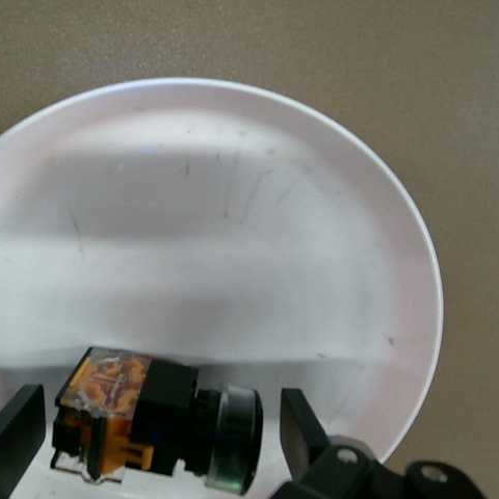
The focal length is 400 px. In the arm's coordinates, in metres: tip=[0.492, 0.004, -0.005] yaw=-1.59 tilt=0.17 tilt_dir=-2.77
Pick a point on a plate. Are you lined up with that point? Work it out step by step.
Plate: pixel (205, 224)
Spot straight below the gripper: (166, 397)
Gap right in the image ≈ 0.016 m
Gap up in the image ≈ 0.072 m
Image right, in the arm's axes = (cos(yaw), sin(yaw)) = (cos(-1.59), sin(-1.59)) = (-0.019, -1.000)
Image up, in the arm's axes = (-sin(yaw), cos(yaw)) = (1.000, -0.019)
Move = gap right * image right + gap up * image up = 0.016 * (-0.019, -1.000) + 0.072 * (1.000, -0.019) = (0.072, -0.017) m
New position = tip + move = (0.492, 0.004) + (0.072, -0.017) = (0.564, -0.013) m
Distance to move = sqrt(0.072^2 + (-0.017)^2) = 0.074 m
Lined up (within 0.02 m)? 0.074 >= 0.02, so no
